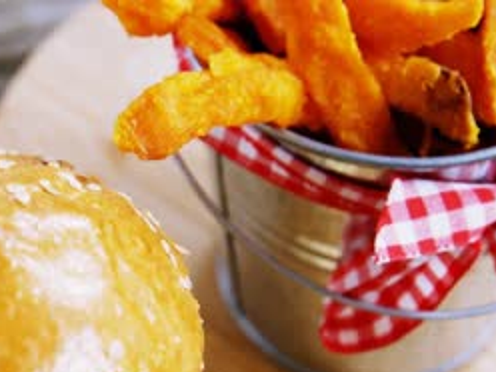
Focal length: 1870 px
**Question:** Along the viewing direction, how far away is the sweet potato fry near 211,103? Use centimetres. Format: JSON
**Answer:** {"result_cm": 38}

